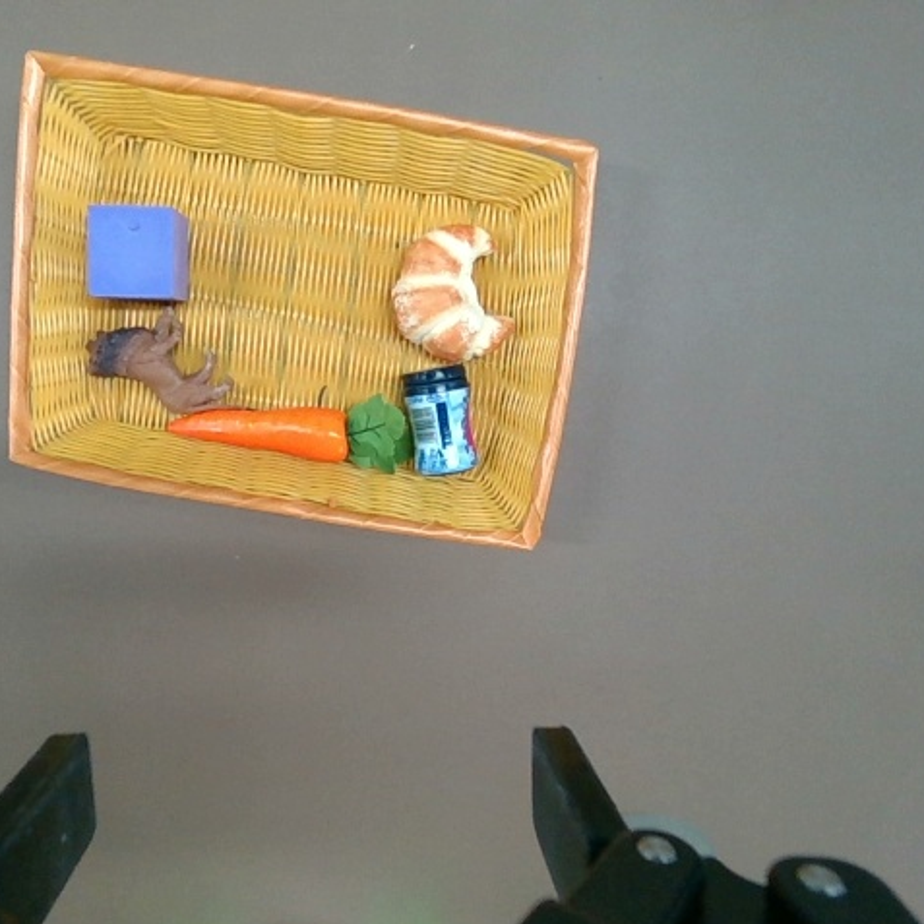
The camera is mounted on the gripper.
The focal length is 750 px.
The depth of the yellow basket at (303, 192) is 57 cm.
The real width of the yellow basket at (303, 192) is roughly 40 cm.
